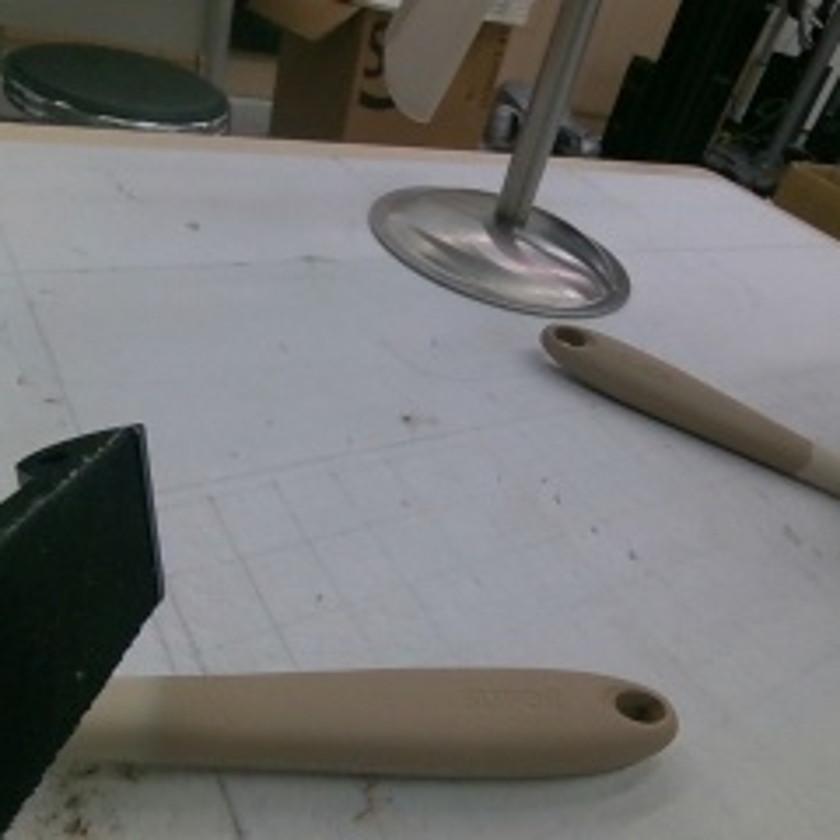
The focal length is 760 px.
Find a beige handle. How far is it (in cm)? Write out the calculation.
Location: (435, 722)
Opposite edges: (371, 673), (371, 771)
Apparent size = 771 − 673 = 98 px
Physical size ≈ 2.0 cm
Distance from the camera = focal length × physical size ÷ apparent size = 760 × 2.0 ÷ 98 = 15.5 cm
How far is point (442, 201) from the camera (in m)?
0.435
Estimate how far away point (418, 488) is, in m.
0.245
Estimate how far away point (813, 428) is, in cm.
35.0
